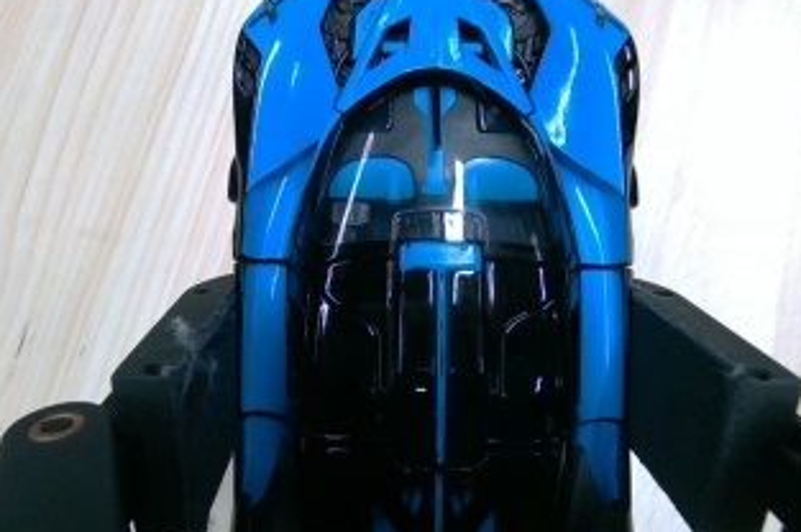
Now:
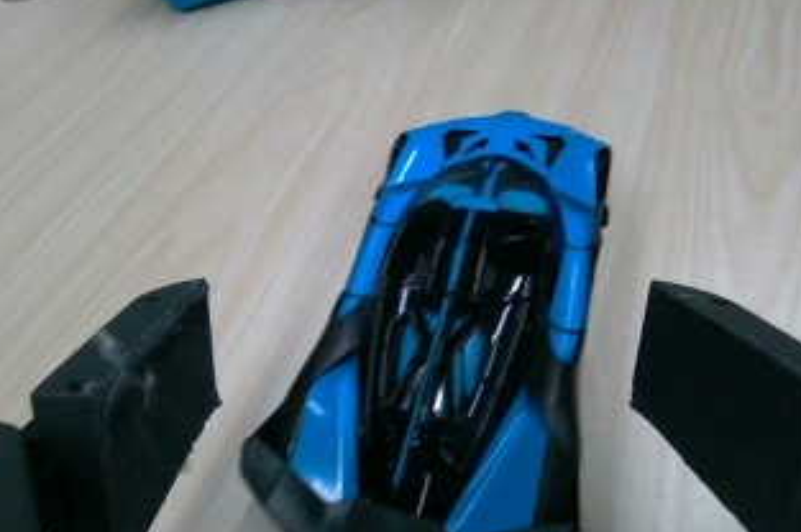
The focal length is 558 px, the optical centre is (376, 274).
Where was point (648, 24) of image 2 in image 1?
out of view
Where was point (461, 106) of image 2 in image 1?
out of view
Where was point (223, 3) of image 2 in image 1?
out of view
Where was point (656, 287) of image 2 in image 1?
on the gripper
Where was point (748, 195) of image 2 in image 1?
out of view
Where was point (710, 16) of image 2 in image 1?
out of view
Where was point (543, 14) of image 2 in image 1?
out of view
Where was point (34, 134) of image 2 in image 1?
out of view
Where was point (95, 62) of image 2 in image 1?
out of view
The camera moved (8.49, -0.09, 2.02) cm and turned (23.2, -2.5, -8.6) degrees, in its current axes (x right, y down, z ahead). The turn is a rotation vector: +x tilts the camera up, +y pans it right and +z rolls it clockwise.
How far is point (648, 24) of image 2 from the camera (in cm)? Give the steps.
Same point in image 1: out of view, so can't triangulate
Depth ≈ 23.4 cm
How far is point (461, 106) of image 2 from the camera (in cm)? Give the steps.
Same point in image 1: out of view, so can't triangulate
Depth ≈ 22.4 cm
